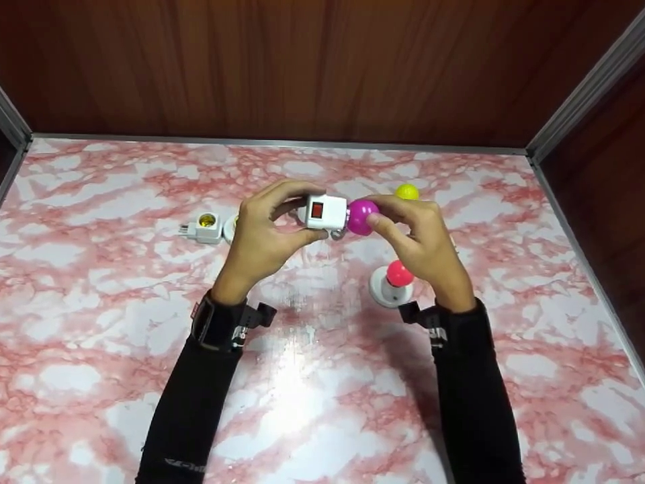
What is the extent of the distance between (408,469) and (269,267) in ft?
1.146

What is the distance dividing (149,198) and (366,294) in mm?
447

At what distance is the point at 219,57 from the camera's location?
0.652m

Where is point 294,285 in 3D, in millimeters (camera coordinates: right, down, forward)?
(-50, 76, 615)

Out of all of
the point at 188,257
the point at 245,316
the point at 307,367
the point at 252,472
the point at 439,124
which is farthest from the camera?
the point at 439,124

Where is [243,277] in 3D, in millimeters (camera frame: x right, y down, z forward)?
(-88, 40, 388)

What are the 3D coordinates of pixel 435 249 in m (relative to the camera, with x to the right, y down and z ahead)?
(0.127, 0.009, 0.414)

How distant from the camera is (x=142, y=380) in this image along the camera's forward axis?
1.632 feet

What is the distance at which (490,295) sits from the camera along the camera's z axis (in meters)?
0.665

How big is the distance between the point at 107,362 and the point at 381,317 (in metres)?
0.437

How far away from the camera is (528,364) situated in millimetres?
607

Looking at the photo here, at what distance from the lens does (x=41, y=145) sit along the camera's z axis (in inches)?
27.05

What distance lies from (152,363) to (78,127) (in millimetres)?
561

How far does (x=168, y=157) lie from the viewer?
723 mm

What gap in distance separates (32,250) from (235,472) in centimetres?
49.7

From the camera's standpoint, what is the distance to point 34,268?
0.555 meters

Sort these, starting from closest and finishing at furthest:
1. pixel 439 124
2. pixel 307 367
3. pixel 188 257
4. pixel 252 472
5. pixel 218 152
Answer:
pixel 252 472 < pixel 307 367 < pixel 188 257 < pixel 218 152 < pixel 439 124

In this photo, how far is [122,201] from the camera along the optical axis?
648 mm

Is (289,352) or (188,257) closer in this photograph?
(289,352)

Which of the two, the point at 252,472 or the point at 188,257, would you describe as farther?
the point at 188,257

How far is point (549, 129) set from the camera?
86.9cm

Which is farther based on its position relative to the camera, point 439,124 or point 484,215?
point 439,124

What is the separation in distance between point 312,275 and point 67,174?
52.7cm
